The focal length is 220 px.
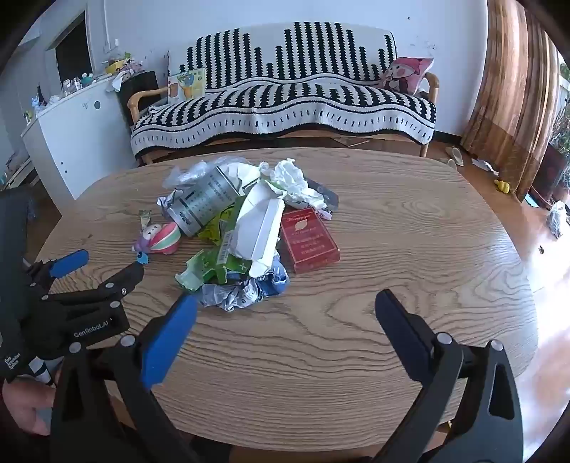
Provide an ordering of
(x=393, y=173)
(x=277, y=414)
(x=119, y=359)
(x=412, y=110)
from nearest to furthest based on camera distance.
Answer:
(x=119, y=359), (x=277, y=414), (x=393, y=173), (x=412, y=110)

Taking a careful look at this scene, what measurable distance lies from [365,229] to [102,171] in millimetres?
1687

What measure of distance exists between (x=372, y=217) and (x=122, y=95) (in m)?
1.886

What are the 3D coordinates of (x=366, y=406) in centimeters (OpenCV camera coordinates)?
(7.6, 16.4, 14.8)

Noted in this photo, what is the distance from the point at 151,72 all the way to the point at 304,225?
1892mm

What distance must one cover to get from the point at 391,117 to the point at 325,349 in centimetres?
100.6

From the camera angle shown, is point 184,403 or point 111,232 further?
point 111,232

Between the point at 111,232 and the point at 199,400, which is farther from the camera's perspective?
the point at 111,232

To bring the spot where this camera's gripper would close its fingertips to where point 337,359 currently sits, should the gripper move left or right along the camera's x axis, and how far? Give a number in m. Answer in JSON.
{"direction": "right", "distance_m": 0.050}

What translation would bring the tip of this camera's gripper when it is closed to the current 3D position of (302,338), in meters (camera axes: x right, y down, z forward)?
(0.016, 0.071, 0.077)

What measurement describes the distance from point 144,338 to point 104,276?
325 millimetres

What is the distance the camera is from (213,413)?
152mm

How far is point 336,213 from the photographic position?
32.7cm

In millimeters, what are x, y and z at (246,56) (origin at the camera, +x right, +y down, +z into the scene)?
(-255, -1144, 1057)

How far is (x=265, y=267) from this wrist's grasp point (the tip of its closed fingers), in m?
0.079

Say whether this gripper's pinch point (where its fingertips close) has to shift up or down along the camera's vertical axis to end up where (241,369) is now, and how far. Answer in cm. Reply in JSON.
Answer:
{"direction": "down", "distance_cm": 10.0}

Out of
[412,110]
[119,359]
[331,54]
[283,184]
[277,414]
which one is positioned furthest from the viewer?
[331,54]

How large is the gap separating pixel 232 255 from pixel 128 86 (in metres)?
1.775

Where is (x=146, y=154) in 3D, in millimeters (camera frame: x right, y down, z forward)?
(-831, -472, 1050)

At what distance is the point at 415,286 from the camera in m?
0.232

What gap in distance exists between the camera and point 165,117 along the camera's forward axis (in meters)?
0.871

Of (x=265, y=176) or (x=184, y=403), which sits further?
(x=265, y=176)

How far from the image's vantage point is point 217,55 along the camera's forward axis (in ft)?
3.427

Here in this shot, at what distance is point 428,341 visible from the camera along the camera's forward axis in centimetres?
6.2

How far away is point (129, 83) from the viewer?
3.320 feet

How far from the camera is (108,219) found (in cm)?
37.3

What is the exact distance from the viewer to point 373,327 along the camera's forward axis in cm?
20.5
